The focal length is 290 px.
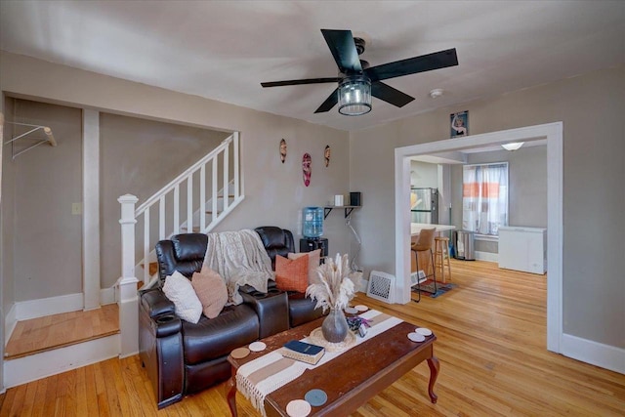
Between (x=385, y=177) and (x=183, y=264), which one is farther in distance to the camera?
(x=385, y=177)

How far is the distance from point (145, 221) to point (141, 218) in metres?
0.99

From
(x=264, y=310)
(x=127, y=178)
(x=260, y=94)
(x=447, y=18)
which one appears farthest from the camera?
(x=127, y=178)

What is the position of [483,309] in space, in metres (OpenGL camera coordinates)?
(2.17, -1.27, -3.72)

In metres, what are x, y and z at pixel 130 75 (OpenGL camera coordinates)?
(-1.61, 1.17, -2.60)

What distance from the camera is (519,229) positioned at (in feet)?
18.5

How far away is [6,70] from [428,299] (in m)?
4.90

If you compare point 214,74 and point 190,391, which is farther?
point 214,74

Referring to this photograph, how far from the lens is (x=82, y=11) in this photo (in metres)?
1.72

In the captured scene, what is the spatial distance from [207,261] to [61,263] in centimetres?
164

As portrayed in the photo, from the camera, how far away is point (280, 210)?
388 cm

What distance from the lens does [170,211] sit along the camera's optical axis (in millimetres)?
4012

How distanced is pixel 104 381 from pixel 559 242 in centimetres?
403

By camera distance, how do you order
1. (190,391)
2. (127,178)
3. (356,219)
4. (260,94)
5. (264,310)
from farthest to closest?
1. (356,219)
2. (127,178)
3. (260,94)
4. (264,310)
5. (190,391)

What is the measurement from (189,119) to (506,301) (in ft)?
15.1

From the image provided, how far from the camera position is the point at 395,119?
3.98m

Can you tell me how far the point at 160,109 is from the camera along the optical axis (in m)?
2.88

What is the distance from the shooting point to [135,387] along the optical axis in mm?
2215

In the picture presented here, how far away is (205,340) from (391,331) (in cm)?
132

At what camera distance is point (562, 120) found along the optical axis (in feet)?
8.80

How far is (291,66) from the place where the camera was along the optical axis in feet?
7.92

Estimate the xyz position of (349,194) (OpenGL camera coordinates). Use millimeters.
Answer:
(583, 218, -4680)

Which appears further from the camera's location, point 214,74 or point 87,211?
point 87,211
